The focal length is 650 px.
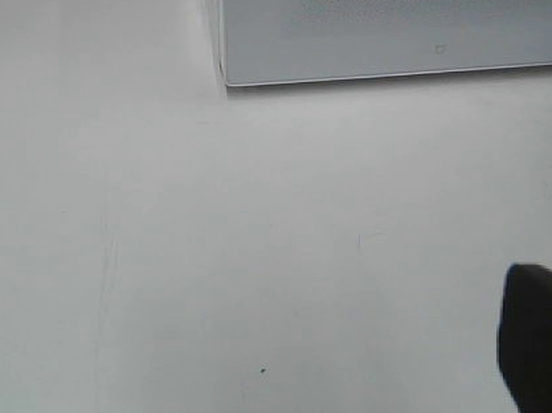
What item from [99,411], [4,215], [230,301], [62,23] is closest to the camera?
[99,411]

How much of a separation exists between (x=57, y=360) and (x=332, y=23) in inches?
11.64

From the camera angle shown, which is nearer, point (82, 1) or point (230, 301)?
point (230, 301)

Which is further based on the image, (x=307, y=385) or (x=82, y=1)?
(x=82, y=1)

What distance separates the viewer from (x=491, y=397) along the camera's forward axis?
0.38 metres

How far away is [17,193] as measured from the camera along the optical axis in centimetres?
45.8

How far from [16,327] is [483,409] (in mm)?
275

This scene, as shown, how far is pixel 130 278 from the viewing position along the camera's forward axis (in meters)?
0.42

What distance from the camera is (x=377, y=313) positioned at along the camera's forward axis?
41.2 centimetres

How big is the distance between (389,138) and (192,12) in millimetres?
228

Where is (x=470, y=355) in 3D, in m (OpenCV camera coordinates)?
(0.113, 0.087, 0.397)

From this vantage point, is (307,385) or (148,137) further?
(148,137)

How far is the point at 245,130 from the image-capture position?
0.50 meters

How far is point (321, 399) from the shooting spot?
0.38 m

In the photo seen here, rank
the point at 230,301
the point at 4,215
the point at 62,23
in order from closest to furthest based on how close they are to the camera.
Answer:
1. the point at 230,301
2. the point at 4,215
3. the point at 62,23

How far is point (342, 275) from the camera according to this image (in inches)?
16.80

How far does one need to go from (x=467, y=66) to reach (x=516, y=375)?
17.78 inches

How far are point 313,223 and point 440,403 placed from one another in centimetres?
13.8

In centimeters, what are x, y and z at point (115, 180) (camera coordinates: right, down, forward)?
(-11.6, -1.9, 46.9)

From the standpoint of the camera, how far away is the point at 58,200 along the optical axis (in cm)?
45.6

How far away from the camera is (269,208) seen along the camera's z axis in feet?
1.50

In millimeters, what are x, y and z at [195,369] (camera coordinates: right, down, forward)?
(-47, 94, 385)

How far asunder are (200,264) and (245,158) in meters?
0.10
